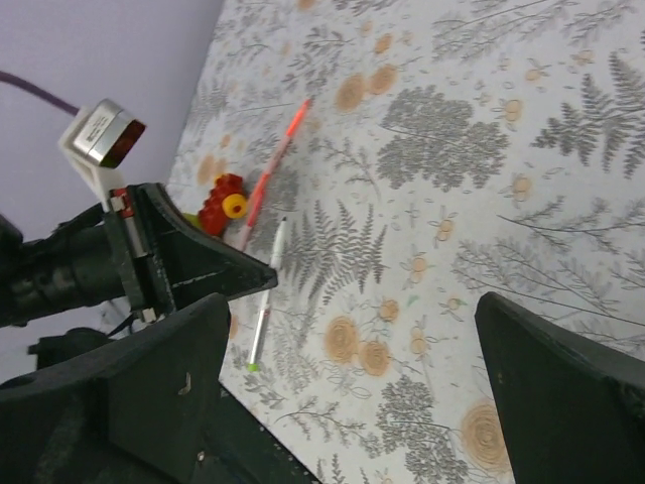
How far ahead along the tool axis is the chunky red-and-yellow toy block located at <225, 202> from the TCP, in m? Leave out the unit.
0.281
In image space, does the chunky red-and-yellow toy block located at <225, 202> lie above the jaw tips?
yes
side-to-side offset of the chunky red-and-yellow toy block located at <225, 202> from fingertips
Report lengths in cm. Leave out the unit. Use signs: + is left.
14.9
